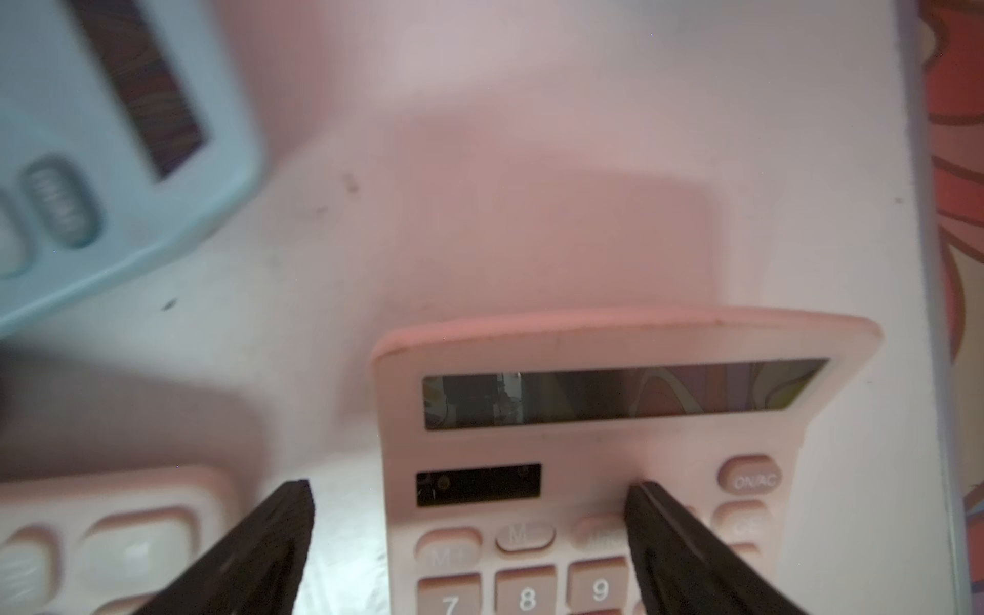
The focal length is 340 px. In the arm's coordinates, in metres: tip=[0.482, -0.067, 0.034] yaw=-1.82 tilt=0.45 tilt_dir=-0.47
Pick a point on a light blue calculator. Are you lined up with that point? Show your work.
Light blue calculator: pixel (131, 146)
Where the gripper would land: (477, 503)
Gap right in the image ≈ -0.077 m
Gap up in the image ≈ 0.083 m
Image right, in the arm's axes = (cos(yaw), sin(yaw)) = (cos(-1.82), sin(-1.82)) = (-0.247, -0.969)
Image up, in the arm's axes = (-sin(yaw), cos(yaw)) = (0.969, -0.247)
Move = gap right × image right + gap up × image up = -0.077 × (-0.247, -0.969) + 0.083 × (0.969, -0.247) = (0.099, 0.054) m
Goal = tip + move = (0.482, -0.067) + (0.099, 0.054) = (0.581, -0.013) m
Distance to move = √(0.099² + 0.054²) = 0.113 m
Lined up (within 0.02 m)? 0.113 ≥ 0.02, so no
